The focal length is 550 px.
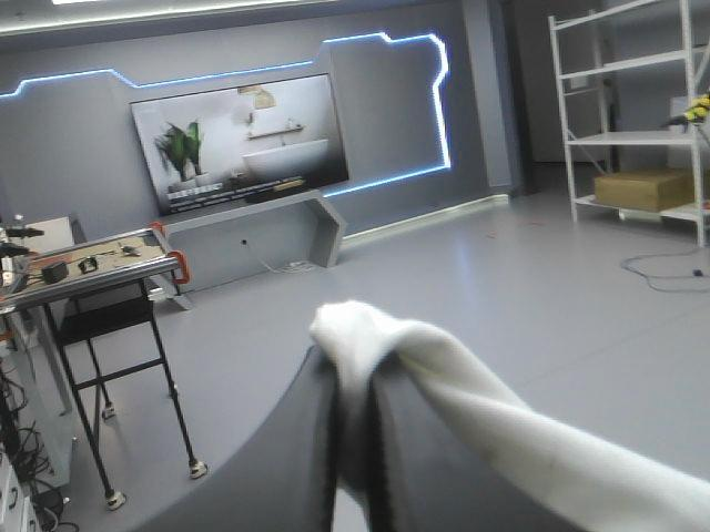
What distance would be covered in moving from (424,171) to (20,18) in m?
3.540

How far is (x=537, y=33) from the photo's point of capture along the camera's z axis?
18.370 ft

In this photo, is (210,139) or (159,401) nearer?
(159,401)

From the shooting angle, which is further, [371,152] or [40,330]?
[371,152]

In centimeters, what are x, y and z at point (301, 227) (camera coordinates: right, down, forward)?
(-45.0, -10.0, 498.0)

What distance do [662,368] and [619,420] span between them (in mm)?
481

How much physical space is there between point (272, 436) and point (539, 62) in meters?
6.206

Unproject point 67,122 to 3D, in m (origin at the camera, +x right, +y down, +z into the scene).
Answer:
(-2.212, -0.910, 4.324)

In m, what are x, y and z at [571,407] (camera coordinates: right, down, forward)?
(0.961, 0.734, 2.404)

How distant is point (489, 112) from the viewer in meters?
5.541

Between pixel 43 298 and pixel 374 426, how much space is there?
2.285 meters

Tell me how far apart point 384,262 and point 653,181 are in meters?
2.211

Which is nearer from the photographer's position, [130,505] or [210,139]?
[130,505]

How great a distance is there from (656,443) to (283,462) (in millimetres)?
2445

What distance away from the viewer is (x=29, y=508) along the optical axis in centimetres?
204.9

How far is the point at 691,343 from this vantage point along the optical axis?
2731mm

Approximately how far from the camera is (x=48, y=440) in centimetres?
252.8

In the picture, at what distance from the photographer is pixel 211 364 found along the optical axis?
3.535m

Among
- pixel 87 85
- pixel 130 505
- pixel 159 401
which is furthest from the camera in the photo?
pixel 87 85

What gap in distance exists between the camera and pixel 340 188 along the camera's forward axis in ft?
16.469

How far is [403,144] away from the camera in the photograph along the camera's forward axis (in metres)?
5.253

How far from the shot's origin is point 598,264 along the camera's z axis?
3934 mm

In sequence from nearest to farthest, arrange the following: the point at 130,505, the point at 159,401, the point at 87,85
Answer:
the point at 130,505
the point at 159,401
the point at 87,85
